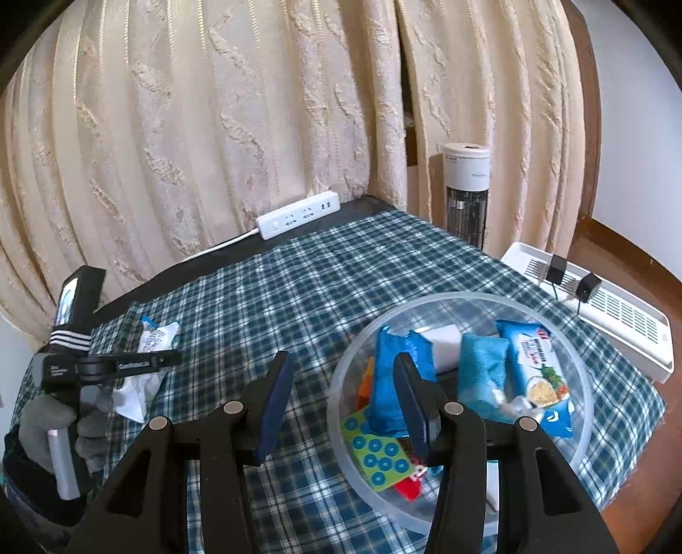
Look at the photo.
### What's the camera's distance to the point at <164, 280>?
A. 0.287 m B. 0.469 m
B. 0.469 m

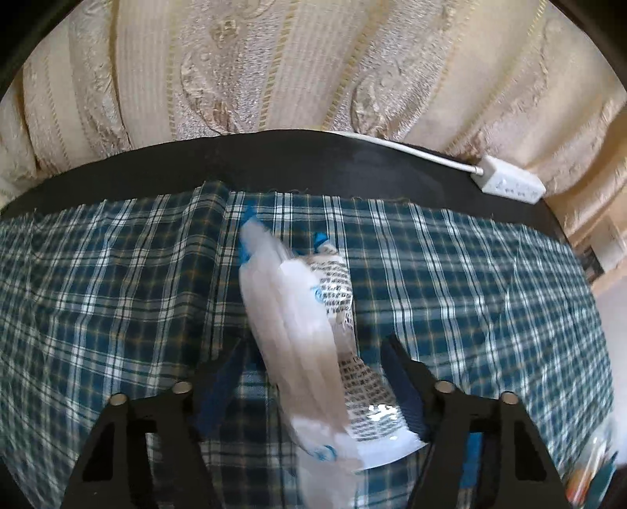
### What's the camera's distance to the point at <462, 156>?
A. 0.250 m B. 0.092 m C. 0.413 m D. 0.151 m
A. 0.250 m

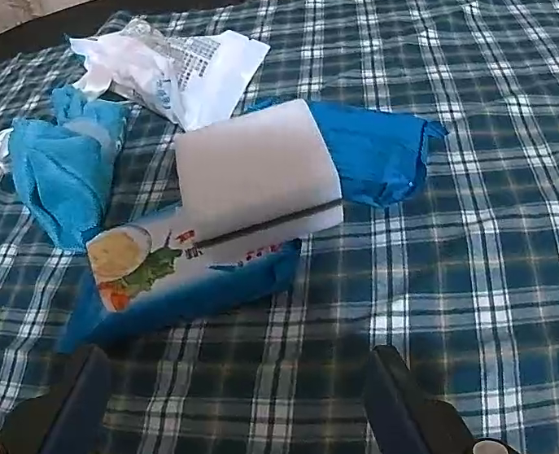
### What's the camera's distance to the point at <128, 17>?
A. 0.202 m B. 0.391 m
B. 0.391 m

